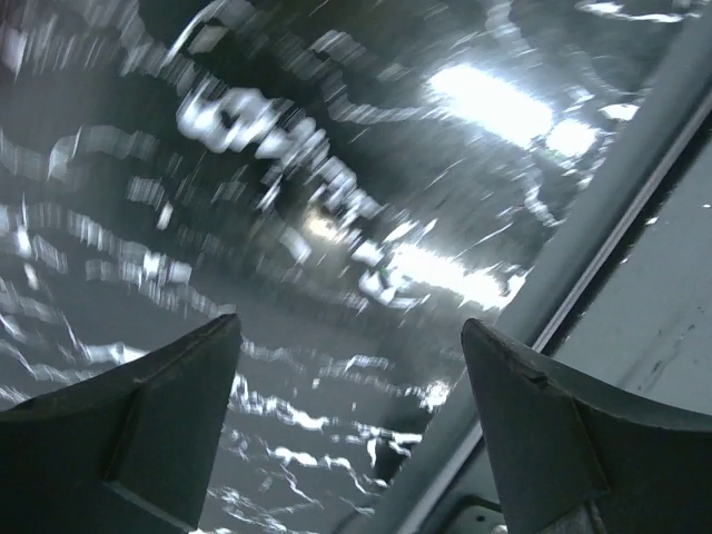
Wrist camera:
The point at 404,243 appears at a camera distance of 0.238 metres.
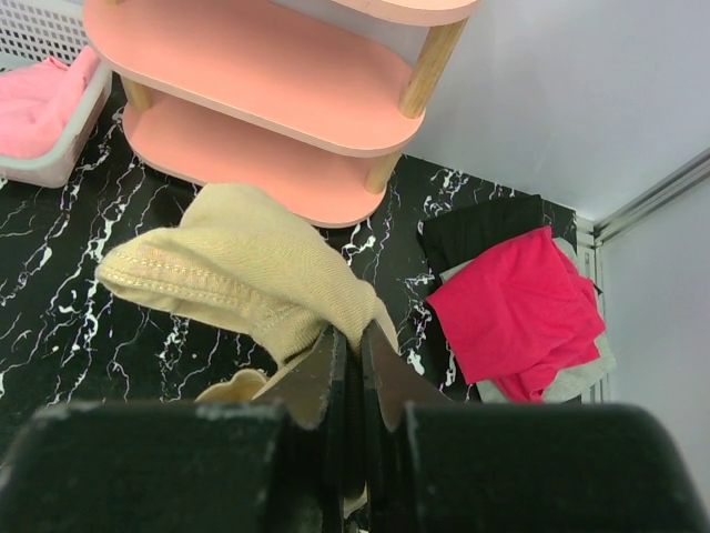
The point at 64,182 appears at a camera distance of 0.574 metres.
